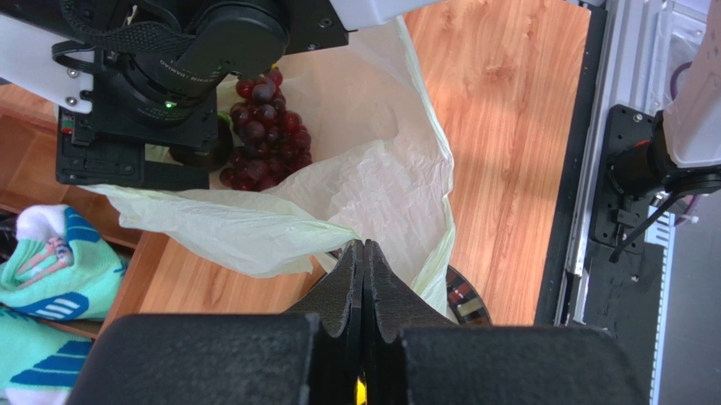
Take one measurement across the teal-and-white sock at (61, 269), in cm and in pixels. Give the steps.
True span ≈ 9.0 cm
Endpoints: (44, 317), (81, 216)
Span in pixels = √((81 - 44)² + (317 - 216)²) = 108 px
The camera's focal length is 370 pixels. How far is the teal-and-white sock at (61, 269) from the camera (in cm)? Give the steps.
Distance = focal length × true span / span in pixels = 370 × 9.0 / 108 = 30.8 cm
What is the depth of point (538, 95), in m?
0.50
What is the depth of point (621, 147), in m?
0.49
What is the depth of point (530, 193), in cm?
46.6
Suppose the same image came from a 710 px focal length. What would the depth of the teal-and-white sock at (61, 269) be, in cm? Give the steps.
Distance = focal length × true span / span in pixels = 710 × 9.0 / 108 = 59.2 cm
